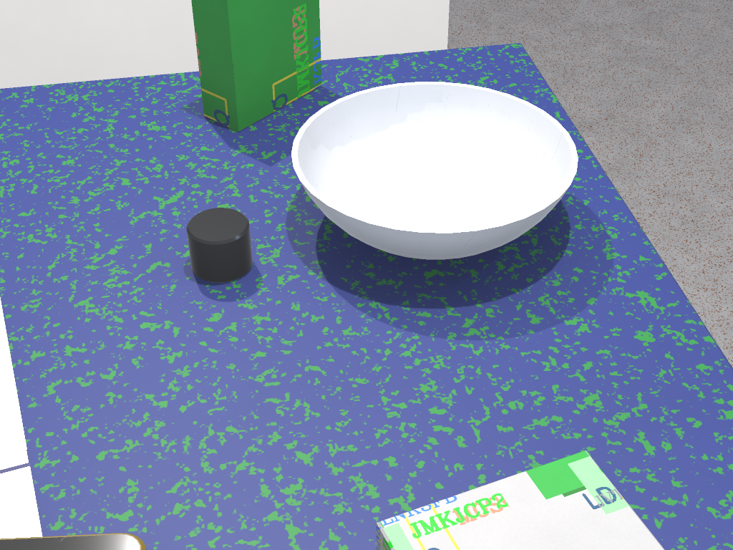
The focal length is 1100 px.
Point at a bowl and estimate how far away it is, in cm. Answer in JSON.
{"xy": [434, 167], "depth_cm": 60.5}
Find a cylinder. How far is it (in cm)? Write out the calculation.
Pixel: (220, 245)
Endpoints: (216, 208), (223, 282)
Size in the image = √((223 − 216)² + (282 − 208)²) = 74 px
True size ≈ 3.7 cm
Depth = focal length × true size ÷ size in the image = 1100 × 3.7 ÷ 74 = 55.0 cm
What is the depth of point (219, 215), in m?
0.537
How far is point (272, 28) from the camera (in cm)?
63.4
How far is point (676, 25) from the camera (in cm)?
226.0
